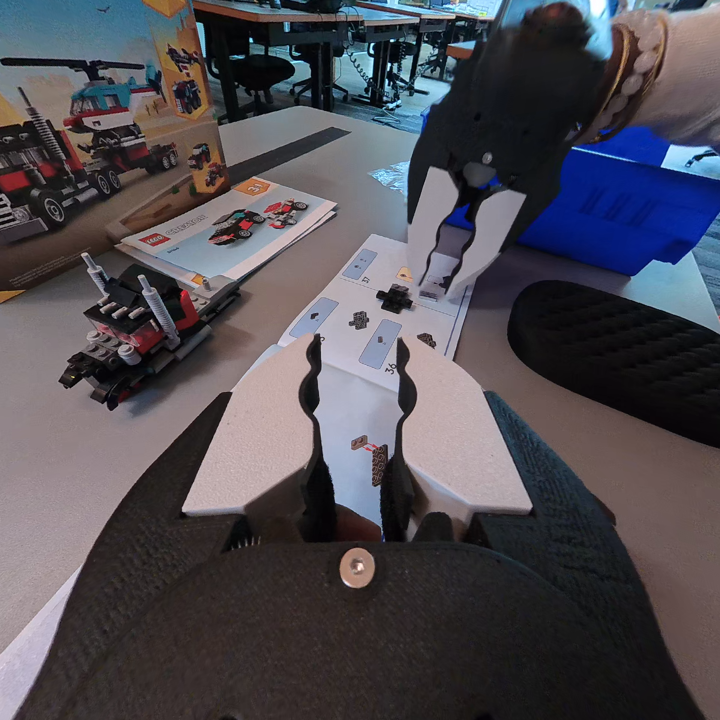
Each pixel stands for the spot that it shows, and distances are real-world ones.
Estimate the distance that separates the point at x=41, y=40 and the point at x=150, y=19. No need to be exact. approx. 9 cm
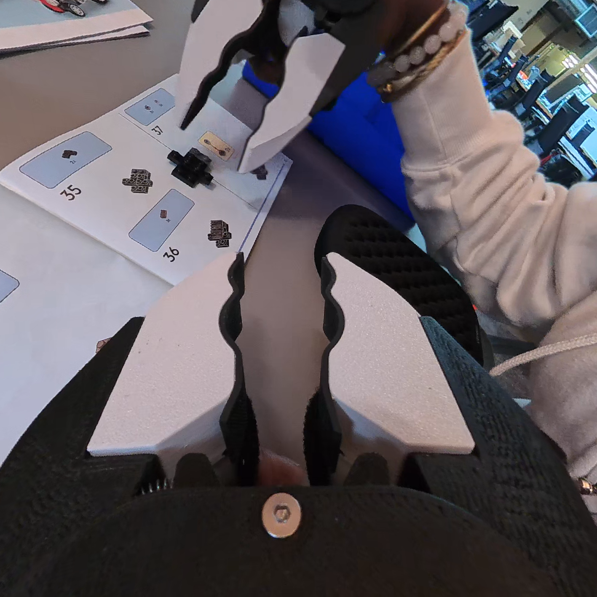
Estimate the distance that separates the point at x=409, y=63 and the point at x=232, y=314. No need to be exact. approx. 24 cm
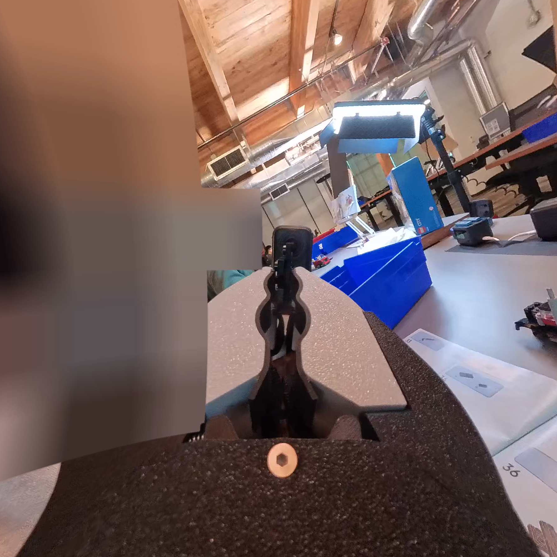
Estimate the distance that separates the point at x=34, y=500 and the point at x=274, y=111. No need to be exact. approx. 579 cm
